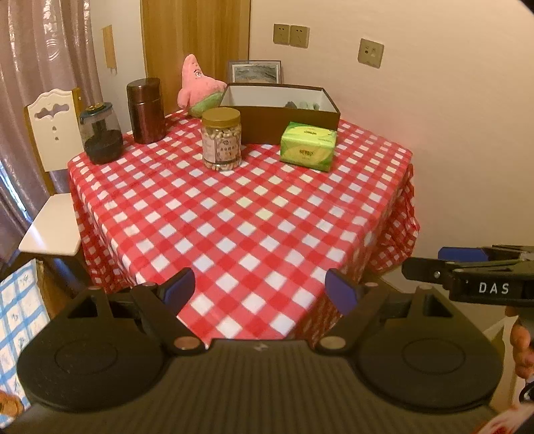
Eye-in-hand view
If the brown canister were nudged toward the picture's centre line, which way would it travel, right or left?
(A) right (B) left
Answer: A
If a cover slid in from the right edge of the image, would the green tissue pack be hidden before or after the gold-lidded jar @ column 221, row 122?
(A) after (B) before
Answer: B
If the green tissue pack is struck on the side facing toward the brown canister, which way does it get knocked from the camera's view, right or left?
(A) left (B) right
Answer: B
